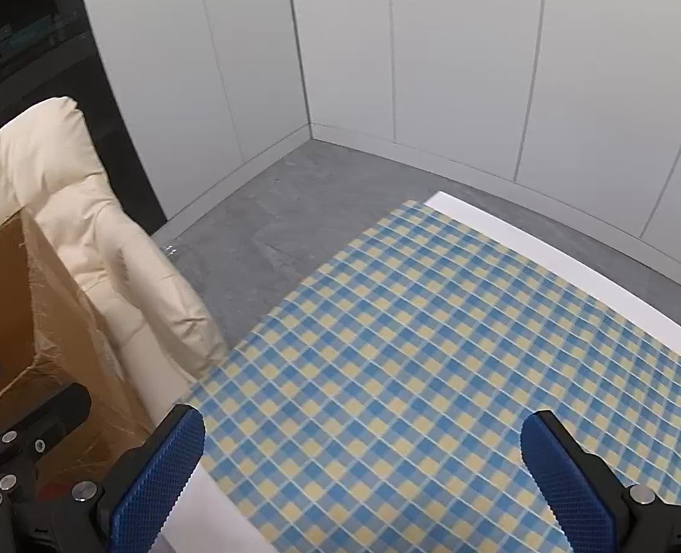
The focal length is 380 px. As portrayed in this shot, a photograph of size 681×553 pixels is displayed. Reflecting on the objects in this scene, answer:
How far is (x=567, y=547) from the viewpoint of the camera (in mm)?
215

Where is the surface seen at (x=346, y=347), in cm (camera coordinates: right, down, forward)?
(0.6, 7.1, 37.9)

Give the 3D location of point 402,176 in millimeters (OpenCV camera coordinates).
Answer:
(224, -368, 1350)

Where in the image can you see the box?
[13,308]

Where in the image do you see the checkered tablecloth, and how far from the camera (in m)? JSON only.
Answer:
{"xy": [439, 357], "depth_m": 0.359}

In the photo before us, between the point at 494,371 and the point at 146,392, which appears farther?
the point at 146,392

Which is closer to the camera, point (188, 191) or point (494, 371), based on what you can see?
point (494, 371)

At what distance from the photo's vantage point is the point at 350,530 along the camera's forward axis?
10.20 inches

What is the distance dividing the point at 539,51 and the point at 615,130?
30.1 cm

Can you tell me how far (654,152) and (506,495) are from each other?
1020 millimetres

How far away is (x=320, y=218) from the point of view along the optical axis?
4.055 ft

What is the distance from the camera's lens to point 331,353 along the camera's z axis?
0.377 metres

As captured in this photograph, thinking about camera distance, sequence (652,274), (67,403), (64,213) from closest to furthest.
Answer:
(67,403)
(64,213)
(652,274)

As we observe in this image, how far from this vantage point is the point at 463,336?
0.372m

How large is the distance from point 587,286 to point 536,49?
2.591 ft

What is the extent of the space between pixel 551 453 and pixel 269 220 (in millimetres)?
1237

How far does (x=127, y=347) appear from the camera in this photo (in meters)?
0.468

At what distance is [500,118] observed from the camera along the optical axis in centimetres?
102.9

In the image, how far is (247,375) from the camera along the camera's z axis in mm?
365
